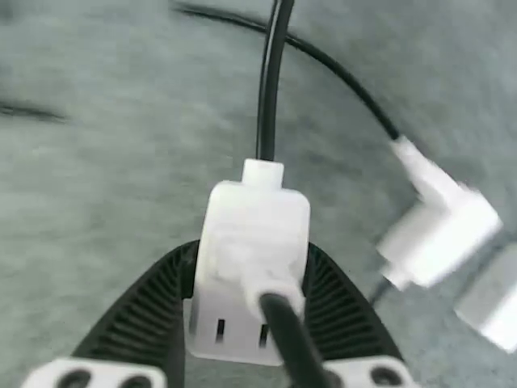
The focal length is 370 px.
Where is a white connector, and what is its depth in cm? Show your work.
Pixel: (254, 244)
Edges: (239, 361), (267, 162)
Span in the image = √((267 − 239)² + (361 − 162)²) = 201 px
Physical span ≈ 6.0 cm
Depth = focal length × physical span ÷ span in the image = 370 × 6.0 ÷ 201 = 11.0 cm
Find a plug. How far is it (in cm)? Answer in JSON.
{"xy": [487, 307], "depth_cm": 19.1}
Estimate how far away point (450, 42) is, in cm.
18.0
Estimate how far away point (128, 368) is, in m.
0.07
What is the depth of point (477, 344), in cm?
20.9
